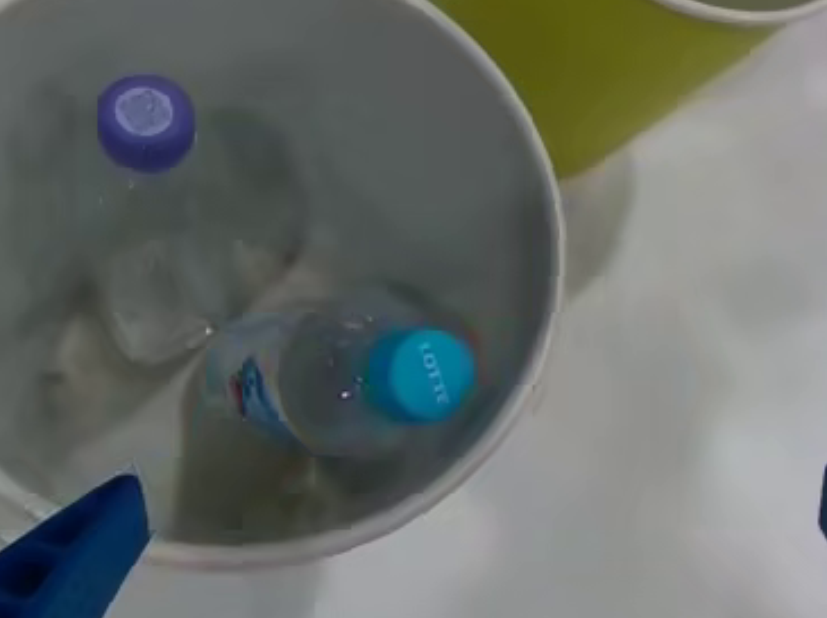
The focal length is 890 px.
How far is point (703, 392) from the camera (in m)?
0.566
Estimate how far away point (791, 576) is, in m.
0.541
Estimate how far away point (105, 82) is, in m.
0.330
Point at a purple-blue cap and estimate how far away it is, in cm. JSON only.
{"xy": [146, 121], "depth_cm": 28.6}
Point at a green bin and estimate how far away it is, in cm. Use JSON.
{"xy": [587, 39], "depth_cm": 40.6}
